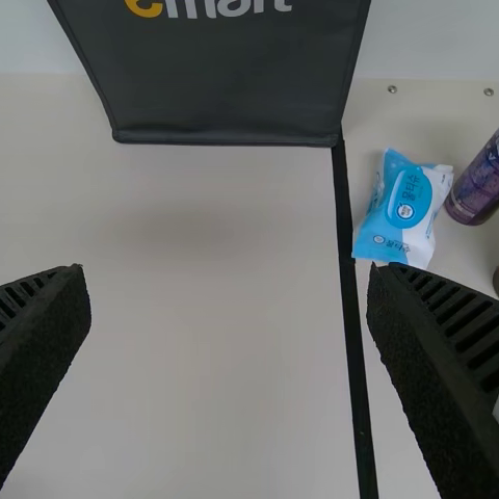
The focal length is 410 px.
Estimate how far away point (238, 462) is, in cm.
38.6
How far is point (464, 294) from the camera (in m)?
0.092
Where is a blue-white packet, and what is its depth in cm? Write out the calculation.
Location: (410, 191)
Opposite edges: (371, 202), (433, 220)
Size in the image = sqrt((433 - 371)^2 + (220 - 202)^2) = 65 px
Real size ≈ 7.0 cm
Distance from the camera = focal length * real size / size in the image = 410 * 7.0 / 65 = 44.2 cm
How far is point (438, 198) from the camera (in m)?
0.452
